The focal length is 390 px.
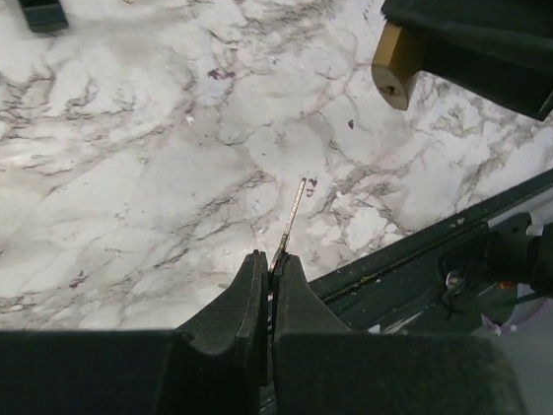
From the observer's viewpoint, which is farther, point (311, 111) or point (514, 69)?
point (311, 111)

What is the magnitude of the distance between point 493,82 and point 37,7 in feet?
0.951

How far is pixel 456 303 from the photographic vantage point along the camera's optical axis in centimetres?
47.0

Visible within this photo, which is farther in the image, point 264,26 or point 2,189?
point 264,26

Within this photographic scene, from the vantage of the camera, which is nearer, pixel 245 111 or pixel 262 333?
pixel 262 333

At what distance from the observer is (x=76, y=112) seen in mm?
291

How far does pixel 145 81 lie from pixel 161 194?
91mm

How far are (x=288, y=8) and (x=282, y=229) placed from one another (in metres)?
0.213

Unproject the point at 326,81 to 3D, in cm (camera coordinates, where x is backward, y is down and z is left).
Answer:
(-39.4, -12.9, -5.2)

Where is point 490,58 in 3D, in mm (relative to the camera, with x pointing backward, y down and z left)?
(-208, -82, -118)

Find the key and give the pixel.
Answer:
(294, 210)

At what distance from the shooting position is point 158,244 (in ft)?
1.037

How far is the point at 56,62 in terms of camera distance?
0.286m

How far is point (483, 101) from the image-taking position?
1.682ft

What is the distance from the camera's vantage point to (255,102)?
358 millimetres

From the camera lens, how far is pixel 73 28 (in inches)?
11.45

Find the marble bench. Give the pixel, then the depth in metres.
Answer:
(121, 171), 0.304 metres

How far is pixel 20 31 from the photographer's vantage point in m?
0.276

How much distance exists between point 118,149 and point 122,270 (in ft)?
0.308
